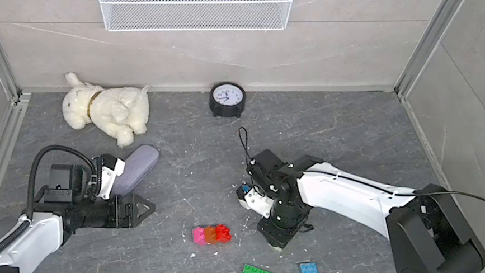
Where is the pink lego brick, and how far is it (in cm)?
(198, 235), 90.3 cm
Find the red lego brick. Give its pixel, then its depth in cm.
(222, 234), 90.8 cm
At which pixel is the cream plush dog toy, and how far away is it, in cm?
(121, 112), 103.2 cm
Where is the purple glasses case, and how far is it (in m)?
(139, 160), 1.037 m
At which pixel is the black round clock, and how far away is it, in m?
(227, 99), 1.174 m
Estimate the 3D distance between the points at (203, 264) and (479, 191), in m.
0.681
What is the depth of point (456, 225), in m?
0.506
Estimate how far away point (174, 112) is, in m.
1.181
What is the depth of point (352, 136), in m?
1.125
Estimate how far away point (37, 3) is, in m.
1.041
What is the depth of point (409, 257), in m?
0.494
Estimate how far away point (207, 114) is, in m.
1.177
